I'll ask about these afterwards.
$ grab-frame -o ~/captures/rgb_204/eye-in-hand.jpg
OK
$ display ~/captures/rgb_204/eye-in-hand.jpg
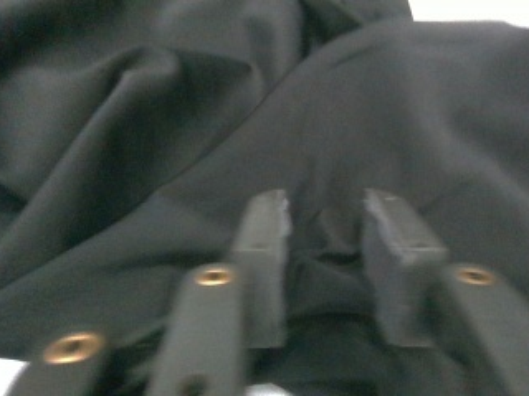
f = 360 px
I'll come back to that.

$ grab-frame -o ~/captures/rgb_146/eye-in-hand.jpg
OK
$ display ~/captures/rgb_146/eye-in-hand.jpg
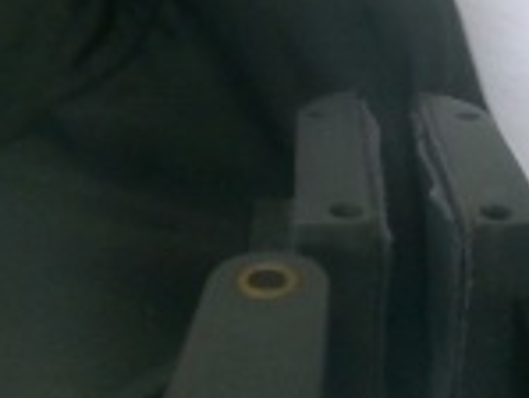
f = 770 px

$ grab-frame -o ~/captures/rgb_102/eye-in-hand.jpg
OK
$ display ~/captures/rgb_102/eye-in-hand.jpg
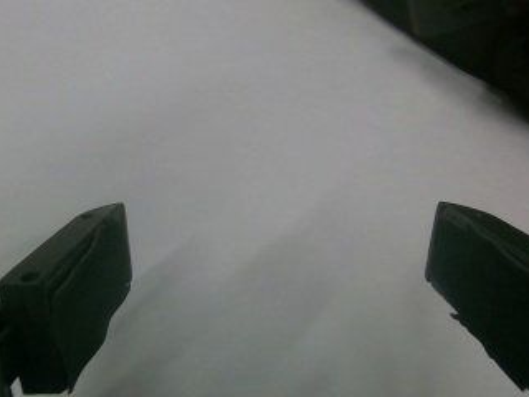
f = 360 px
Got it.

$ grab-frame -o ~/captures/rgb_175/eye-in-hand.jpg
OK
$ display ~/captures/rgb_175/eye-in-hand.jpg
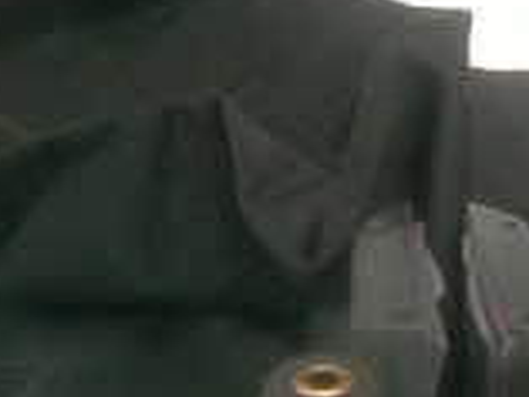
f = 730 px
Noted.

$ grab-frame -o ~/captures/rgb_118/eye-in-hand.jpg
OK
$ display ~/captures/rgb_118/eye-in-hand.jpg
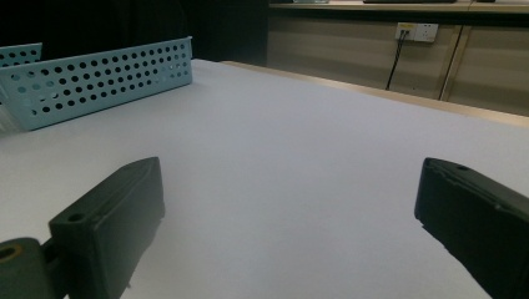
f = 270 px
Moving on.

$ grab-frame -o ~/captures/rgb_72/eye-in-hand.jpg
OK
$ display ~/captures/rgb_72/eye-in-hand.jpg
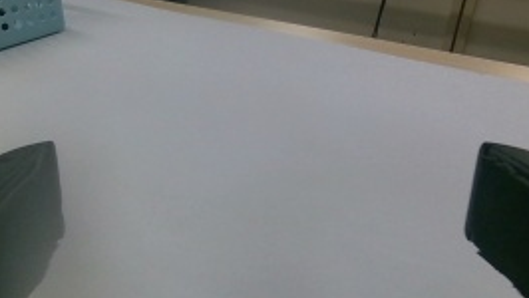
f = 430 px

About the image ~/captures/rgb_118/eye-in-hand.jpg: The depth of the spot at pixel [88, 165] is 11.3 in.
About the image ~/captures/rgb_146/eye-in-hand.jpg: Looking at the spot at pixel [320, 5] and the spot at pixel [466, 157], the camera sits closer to the spot at pixel [466, 157].
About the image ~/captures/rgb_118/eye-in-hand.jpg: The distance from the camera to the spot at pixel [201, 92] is 18.7 in.
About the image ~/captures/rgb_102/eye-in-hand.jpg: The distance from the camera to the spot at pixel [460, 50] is 8.3 in.
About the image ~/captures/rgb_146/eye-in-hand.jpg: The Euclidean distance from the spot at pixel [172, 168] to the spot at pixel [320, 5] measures 1.6 in.
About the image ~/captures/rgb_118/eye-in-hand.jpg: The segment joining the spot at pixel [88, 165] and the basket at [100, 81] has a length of 6.7 in.
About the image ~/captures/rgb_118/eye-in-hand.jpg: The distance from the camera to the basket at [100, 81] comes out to 15.7 in.
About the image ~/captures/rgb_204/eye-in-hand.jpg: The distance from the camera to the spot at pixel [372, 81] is 6.3 in.
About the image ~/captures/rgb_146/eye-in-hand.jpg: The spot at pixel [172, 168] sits 5.7 in from the camera.
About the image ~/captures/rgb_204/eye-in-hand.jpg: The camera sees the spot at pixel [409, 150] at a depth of 5.9 in.
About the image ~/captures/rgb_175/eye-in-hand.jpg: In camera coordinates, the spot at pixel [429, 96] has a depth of 4.6 in.
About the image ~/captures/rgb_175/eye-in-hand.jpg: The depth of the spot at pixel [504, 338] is 2.9 in.
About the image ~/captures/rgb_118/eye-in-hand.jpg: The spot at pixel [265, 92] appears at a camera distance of 18.3 in.
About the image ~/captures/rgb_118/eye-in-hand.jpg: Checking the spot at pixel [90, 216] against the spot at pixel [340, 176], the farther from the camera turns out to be the spot at pixel [340, 176].
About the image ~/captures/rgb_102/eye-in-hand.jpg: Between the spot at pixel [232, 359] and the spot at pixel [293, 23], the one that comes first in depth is the spot at pixel [232, 359].
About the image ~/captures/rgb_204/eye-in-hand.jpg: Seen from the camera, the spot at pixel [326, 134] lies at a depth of 6.0 in.
